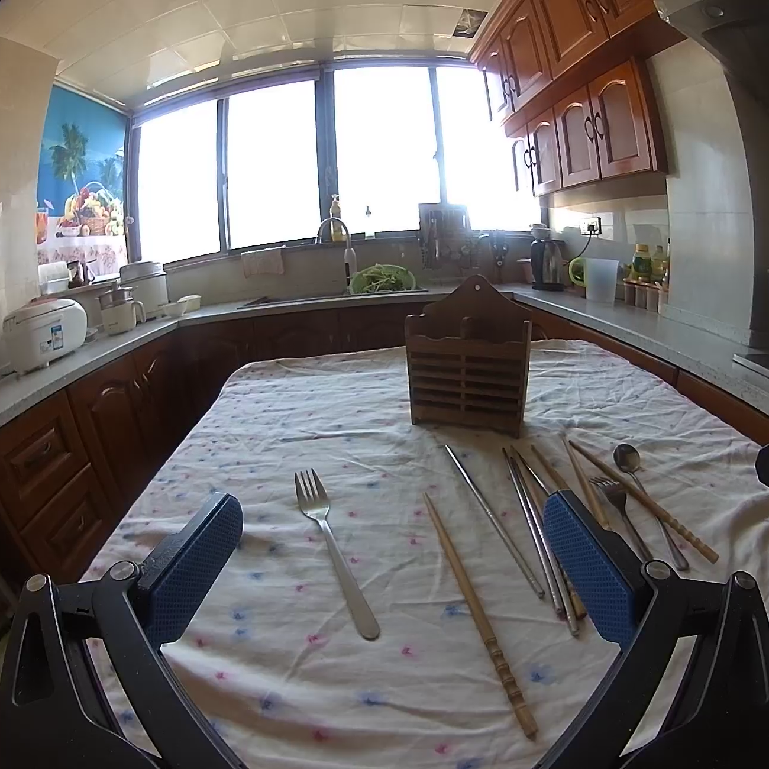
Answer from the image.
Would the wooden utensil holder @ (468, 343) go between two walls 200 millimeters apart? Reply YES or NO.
YES
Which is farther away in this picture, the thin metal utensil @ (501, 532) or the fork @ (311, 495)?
the fork
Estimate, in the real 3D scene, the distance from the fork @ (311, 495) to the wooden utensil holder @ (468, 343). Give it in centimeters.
23.7 centimeters
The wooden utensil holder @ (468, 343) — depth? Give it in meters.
0.408 meters
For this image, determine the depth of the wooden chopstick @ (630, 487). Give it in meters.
0.294 meters
